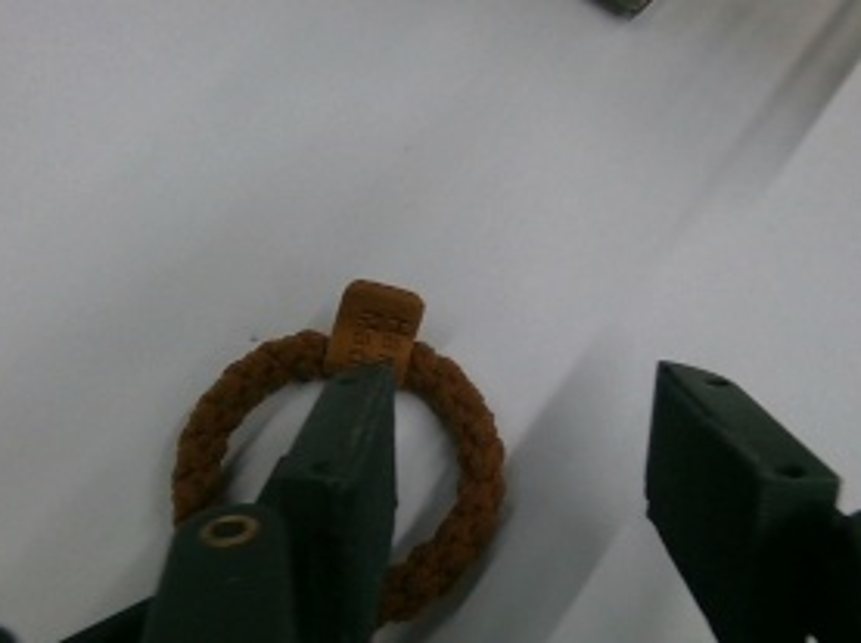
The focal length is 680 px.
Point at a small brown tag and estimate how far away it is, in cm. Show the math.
Pixel: (380, 309)
Endpoints: (337, 322), (412, 343)
Span in the image = sqrt((412 - 337)**2 + (343 - 322)**2) = 78 px
Physical span ~ 1.3 cm
Distance = focal length * physical span / span in the image = 680 * 1.3 / 78 = 11.3 cm
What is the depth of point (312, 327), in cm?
12.8
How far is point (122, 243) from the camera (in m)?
0.130
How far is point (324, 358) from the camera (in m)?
0.119
